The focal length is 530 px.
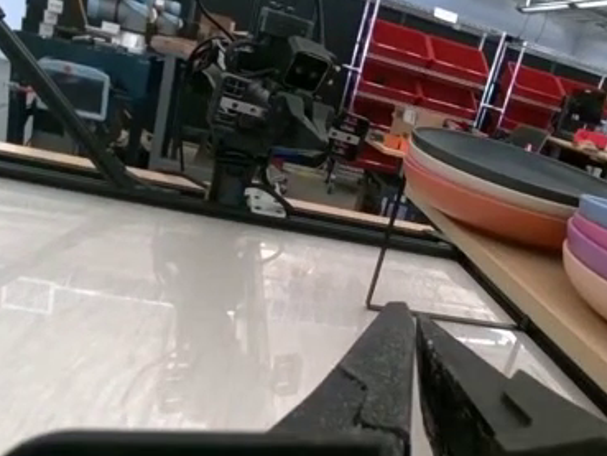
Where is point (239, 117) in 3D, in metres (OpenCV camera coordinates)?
(-0.071, -0.125, 0.612)

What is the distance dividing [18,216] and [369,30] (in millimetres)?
3465

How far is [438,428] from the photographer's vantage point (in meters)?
0.082

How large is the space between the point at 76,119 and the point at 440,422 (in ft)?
2.239

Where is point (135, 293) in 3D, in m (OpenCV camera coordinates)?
(-0.147, 0.058, 0.488)

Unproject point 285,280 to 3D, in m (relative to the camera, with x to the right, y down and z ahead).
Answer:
(-0.018, 0.057, 0.583)

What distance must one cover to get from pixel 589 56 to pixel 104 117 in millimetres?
4116

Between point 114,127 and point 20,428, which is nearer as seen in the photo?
point 20,428

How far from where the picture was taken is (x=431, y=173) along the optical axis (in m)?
0.399

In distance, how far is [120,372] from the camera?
1.264 ft

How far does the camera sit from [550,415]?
0.194 feet

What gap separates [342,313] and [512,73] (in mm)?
4002

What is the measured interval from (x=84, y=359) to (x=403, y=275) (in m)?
0.398

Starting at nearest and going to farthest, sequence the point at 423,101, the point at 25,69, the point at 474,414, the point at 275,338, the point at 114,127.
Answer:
1. the point at 474,414
2. the point at 275,338
3. the point at 25,69
4. the point at 114,127
5. the point at 423,101

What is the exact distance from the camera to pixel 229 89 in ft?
1.931

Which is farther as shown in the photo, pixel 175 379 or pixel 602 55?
pixel 602 55

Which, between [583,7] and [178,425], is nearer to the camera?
[178,425]

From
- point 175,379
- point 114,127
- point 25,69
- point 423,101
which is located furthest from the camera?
point 423,101

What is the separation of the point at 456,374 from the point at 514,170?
15.94 inches

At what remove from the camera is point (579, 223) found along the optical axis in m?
0.271

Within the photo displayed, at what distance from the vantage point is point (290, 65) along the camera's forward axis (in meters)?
0.581

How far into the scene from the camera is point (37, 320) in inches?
16.59

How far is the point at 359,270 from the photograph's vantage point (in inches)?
25.74
